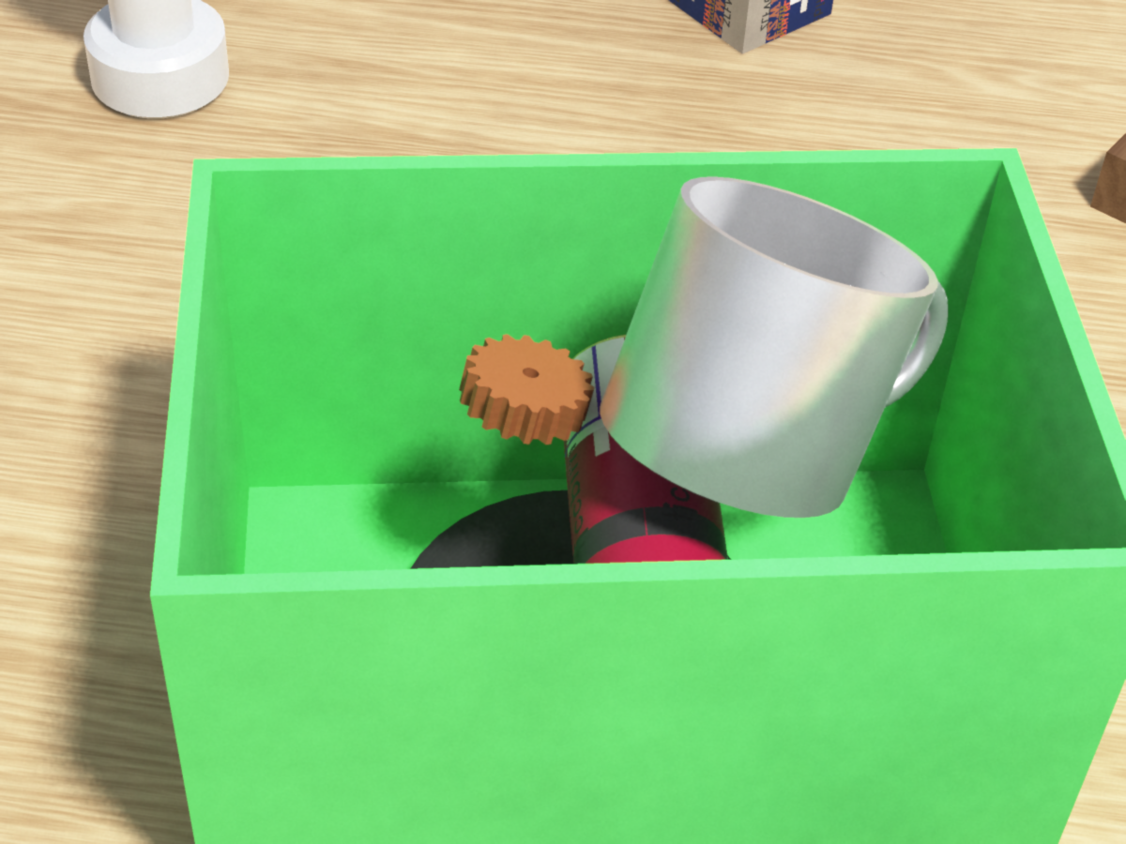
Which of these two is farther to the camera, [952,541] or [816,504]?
[952,541]

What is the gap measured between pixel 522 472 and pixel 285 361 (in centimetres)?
11.6

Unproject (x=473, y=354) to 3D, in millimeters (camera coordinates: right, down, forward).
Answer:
(-31, -24, 683)

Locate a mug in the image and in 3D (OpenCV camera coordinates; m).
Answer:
(769, 347), at (0.063, -0.023, 0.595)

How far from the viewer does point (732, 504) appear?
61.7cm

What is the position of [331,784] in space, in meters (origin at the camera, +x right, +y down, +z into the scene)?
(-0.075, 0.118, 0.630)

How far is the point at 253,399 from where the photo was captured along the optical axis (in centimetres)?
77.2

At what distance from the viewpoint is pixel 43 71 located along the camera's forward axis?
1.01m

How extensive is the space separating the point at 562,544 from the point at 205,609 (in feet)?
0.80

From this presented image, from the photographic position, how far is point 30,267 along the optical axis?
2.963 feet

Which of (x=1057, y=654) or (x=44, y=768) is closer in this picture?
(x=1057, y=654)

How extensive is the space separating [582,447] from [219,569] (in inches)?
5.28

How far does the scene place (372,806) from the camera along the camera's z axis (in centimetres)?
64.0

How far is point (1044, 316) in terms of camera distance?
0.67 meters

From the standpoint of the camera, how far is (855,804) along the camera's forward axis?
2.166 ft

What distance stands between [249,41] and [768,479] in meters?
0.53

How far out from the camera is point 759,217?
66.5cm
